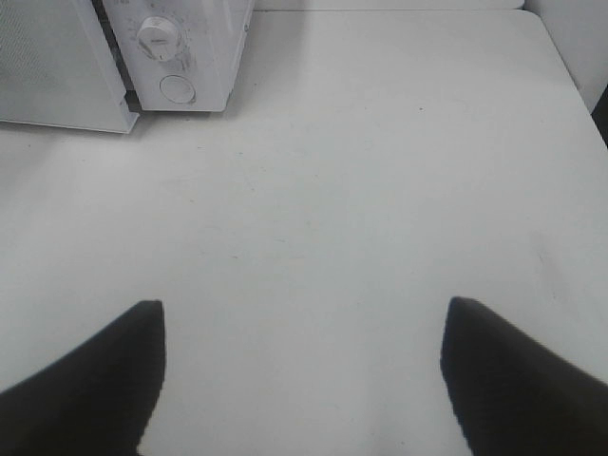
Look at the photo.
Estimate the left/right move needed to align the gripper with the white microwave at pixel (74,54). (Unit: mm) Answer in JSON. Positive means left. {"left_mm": 213}
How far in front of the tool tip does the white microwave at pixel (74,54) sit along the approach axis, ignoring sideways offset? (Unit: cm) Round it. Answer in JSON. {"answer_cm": 39}
